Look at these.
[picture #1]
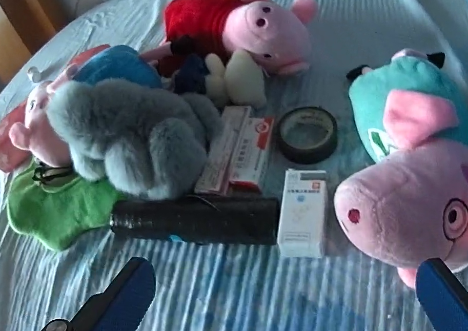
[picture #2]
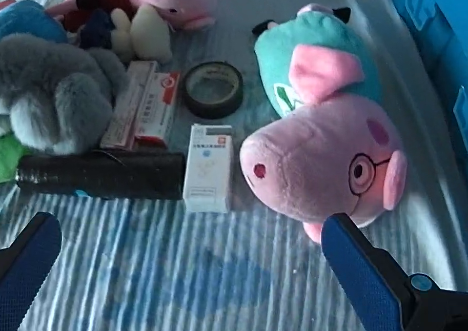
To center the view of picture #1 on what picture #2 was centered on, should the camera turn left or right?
Right

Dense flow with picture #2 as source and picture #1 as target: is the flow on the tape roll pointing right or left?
Right

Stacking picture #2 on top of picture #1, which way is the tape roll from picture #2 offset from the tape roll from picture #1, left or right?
Left

